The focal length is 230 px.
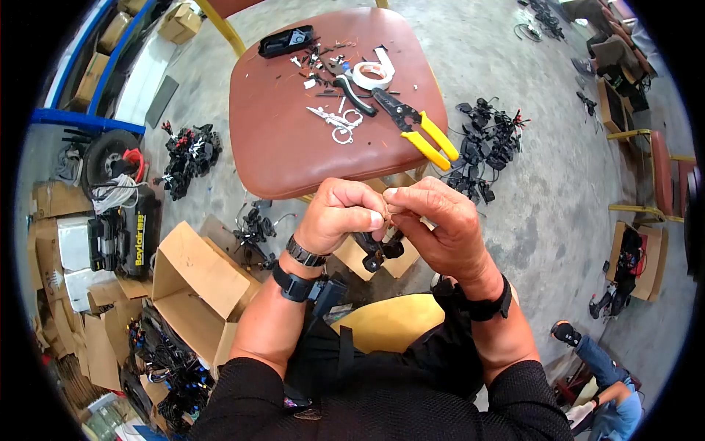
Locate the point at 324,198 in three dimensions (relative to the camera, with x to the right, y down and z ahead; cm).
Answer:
(-3.7, -2.9, 24.6)

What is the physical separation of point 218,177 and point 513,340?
3.598 ft

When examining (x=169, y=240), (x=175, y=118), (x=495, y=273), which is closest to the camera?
(x=495, y=273)

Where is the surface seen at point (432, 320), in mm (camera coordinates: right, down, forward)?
(188, 244, 516)

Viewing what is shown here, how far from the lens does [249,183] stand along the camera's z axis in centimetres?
36.1

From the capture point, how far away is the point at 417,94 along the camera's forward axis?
1.017 ft

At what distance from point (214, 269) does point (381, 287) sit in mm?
588

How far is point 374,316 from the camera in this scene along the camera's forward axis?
549mm

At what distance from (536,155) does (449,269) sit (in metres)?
0.85

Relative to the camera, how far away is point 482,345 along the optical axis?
0.840ft

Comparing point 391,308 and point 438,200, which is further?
point 391,308

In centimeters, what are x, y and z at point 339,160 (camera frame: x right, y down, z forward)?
(-2.9, -9.6, 33.1)

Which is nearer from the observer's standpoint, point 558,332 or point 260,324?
point 260,324

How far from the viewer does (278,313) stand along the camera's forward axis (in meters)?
0.27

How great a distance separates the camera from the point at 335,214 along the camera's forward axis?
0.23 m

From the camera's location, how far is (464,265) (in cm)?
21.5

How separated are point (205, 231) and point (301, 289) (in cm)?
87.2

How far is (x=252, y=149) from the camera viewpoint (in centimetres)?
34.8

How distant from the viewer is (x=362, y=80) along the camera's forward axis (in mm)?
287

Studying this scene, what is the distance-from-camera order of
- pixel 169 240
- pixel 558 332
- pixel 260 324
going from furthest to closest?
pixel 558 332
pixel 169 240
pixel 260 324

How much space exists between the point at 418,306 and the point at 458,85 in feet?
2.64

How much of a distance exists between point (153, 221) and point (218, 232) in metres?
0.56

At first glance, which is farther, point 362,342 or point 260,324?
point 362,342
